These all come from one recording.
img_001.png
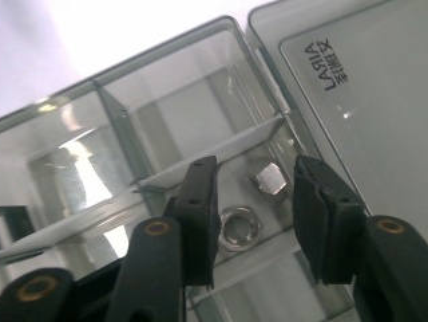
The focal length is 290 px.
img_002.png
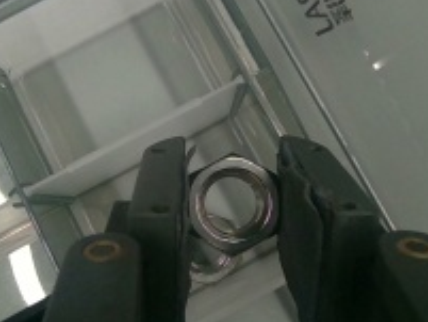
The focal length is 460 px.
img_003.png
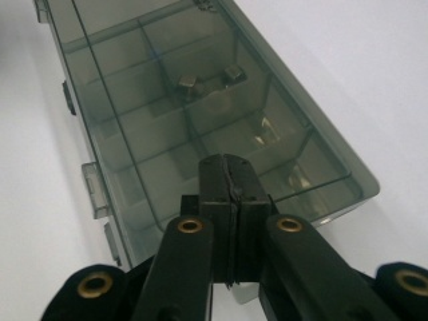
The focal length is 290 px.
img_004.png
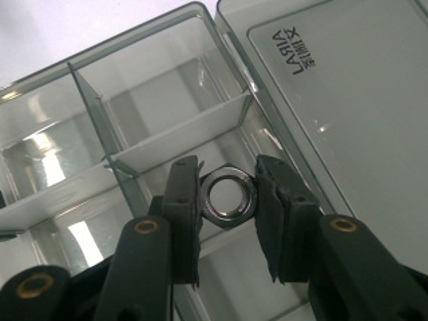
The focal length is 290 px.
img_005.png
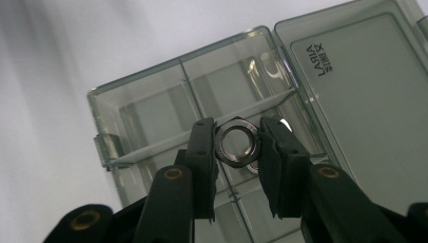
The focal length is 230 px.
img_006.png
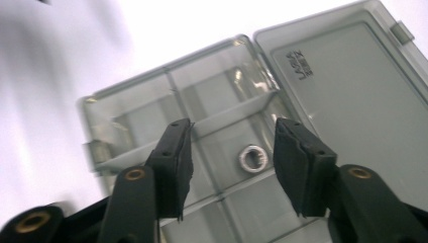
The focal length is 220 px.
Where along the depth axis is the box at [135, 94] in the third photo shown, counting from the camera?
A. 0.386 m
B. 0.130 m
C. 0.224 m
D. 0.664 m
C
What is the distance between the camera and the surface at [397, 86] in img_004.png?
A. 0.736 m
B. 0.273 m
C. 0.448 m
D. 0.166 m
D
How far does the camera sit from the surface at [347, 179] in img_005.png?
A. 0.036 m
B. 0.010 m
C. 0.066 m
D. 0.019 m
C
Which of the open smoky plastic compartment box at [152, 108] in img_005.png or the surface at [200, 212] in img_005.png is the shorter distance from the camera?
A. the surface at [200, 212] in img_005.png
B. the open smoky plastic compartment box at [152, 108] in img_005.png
A
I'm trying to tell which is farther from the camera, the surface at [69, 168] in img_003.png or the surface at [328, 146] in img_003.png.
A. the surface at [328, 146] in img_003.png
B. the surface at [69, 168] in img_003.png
B
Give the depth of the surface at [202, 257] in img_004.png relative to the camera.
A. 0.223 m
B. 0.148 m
B
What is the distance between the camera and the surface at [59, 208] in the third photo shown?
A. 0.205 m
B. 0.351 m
A
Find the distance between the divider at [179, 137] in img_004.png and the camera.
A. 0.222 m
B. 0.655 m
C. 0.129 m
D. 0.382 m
C
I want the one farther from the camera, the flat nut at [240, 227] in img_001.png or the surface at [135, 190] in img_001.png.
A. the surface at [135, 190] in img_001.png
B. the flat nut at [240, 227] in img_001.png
B
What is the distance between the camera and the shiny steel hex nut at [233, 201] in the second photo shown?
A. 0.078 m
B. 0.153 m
B
